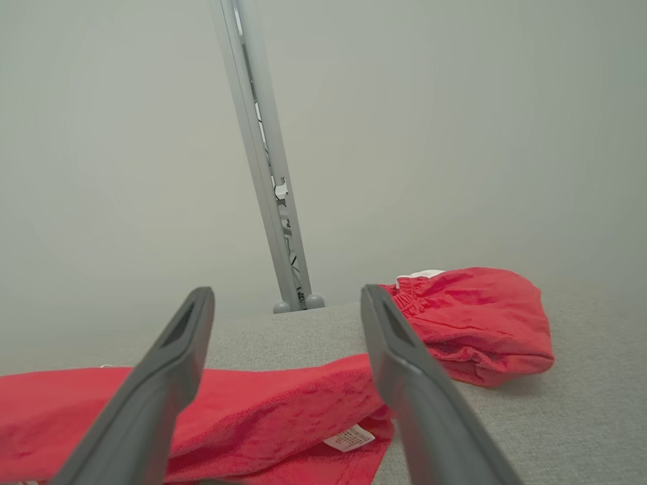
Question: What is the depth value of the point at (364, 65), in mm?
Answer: About 650 mm from the camera.

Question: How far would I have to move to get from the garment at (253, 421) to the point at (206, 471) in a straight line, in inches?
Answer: Best guess: 1.7 in.

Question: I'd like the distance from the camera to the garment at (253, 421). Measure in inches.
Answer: That's 9.0 in.

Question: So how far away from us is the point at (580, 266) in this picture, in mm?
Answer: About 775 mm from the camera.

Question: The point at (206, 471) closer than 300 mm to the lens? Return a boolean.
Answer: true

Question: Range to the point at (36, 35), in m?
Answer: Estimated at 0.597 m.

